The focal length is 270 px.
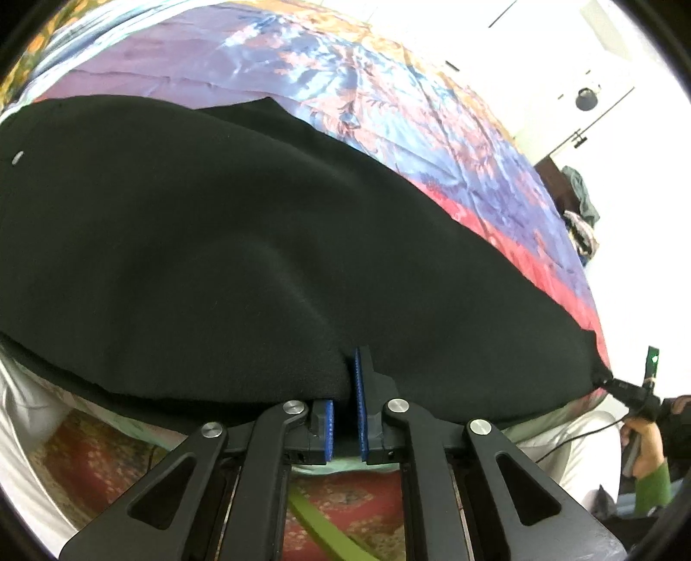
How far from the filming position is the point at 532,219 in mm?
467

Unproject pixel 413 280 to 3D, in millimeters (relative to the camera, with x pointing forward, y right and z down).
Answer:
(160, 44, -4)

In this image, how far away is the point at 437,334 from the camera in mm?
152

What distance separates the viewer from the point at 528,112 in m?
1.96

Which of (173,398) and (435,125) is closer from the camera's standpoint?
(173,398)

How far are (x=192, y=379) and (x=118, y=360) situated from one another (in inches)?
1.58

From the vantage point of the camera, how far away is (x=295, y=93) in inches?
10.48

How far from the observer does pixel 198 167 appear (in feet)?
0.41

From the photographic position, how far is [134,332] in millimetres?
90

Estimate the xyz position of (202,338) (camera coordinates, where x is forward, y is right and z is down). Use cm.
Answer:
(9.6, -5.7, 2.1)

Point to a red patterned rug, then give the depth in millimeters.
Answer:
(345,505), 497 millimeters

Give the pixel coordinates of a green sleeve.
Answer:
(654, 489)

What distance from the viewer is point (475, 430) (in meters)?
0.06

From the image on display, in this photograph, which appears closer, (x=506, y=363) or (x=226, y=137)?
(x=226, y=137)

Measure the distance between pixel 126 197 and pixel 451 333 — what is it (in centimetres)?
21.1

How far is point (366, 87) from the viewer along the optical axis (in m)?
0.36

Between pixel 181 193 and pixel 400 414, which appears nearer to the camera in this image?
pixel 400 414

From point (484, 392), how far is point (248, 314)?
14.9cm

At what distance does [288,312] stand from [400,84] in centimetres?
58.5
